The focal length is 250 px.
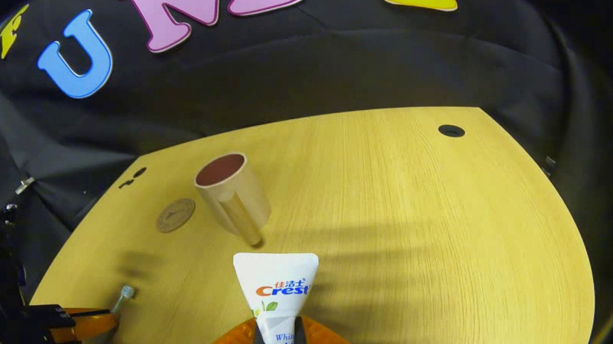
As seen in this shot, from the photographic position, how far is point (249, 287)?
11.7 cm

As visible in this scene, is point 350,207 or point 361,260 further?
point 350,207

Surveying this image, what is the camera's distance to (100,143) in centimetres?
65.5

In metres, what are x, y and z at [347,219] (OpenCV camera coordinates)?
(0.052, 0.065, 0.298)

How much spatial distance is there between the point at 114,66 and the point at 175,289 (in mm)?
631

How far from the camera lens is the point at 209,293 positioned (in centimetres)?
24.1

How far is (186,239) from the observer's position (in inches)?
13.21

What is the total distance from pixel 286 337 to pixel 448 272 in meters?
0.19

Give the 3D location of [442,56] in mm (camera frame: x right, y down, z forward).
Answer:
(299, -296, 417)

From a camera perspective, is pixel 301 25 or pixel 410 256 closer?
pixel 410 256

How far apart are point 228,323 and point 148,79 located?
0.63 meters

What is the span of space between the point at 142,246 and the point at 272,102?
1.506 ft

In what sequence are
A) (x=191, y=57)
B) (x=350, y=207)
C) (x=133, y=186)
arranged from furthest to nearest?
(x=133, y=186), (x=191, y=57), (x=350, y=207)

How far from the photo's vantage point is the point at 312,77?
51.2cm

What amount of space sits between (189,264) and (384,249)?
257 mm

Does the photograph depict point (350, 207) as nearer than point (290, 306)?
No

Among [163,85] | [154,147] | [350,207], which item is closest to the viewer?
[350,207]

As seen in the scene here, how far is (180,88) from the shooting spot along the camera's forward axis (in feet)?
1.75

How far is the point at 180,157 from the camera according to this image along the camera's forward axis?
639 mm

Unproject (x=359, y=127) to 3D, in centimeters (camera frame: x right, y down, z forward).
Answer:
(11.2, -10.8, 50.6)

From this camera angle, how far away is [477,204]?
0.26 metres

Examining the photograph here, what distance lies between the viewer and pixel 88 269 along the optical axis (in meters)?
0.33

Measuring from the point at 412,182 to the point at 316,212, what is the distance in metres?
0.14
